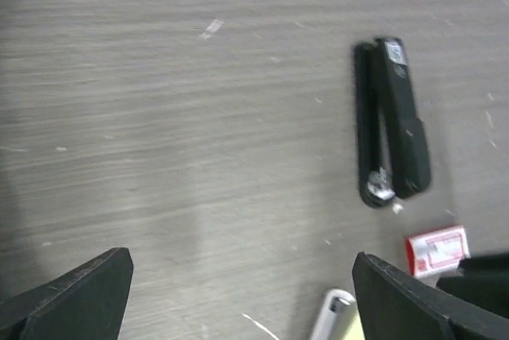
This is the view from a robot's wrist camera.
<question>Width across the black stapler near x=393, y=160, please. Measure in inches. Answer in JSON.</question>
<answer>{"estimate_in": 2.3}</answer>
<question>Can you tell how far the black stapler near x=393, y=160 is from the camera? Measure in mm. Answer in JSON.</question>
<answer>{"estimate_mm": 348}</answer>
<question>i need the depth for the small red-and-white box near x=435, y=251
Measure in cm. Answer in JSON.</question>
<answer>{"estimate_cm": 40.6}</answer>
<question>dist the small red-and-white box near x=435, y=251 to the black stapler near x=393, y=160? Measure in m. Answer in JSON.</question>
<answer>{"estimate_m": 0.120}</answer>
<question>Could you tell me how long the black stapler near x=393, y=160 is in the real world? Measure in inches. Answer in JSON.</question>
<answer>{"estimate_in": 5.6}</answer>
